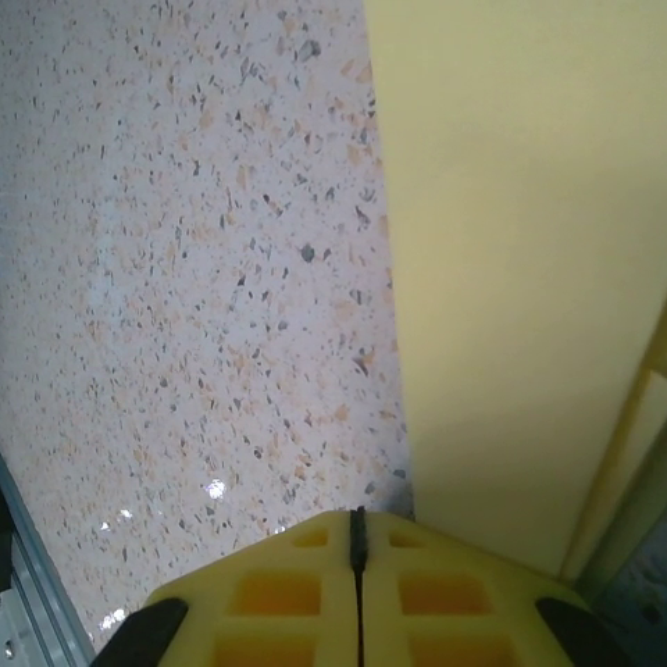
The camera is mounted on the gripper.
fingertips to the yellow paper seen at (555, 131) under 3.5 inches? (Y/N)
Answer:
Y
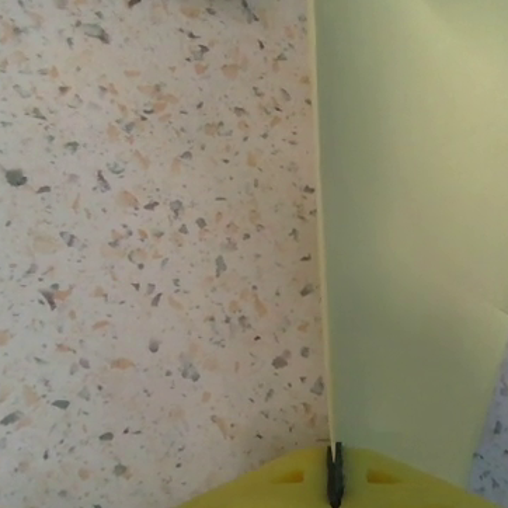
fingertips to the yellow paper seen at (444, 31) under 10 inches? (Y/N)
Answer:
Y
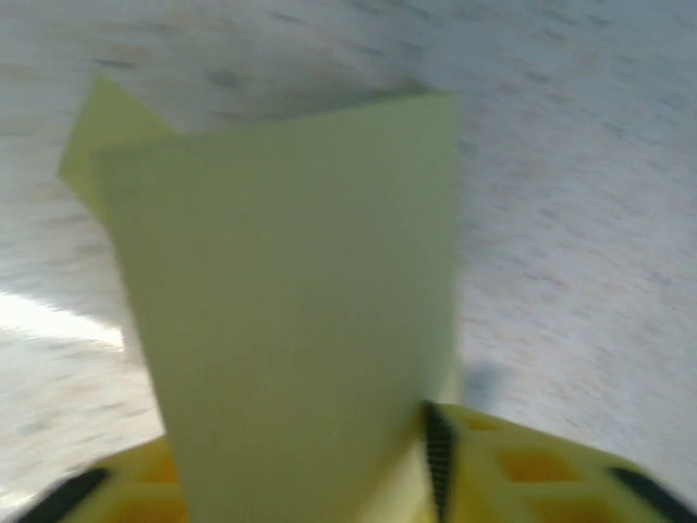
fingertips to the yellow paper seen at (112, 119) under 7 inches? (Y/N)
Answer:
Y
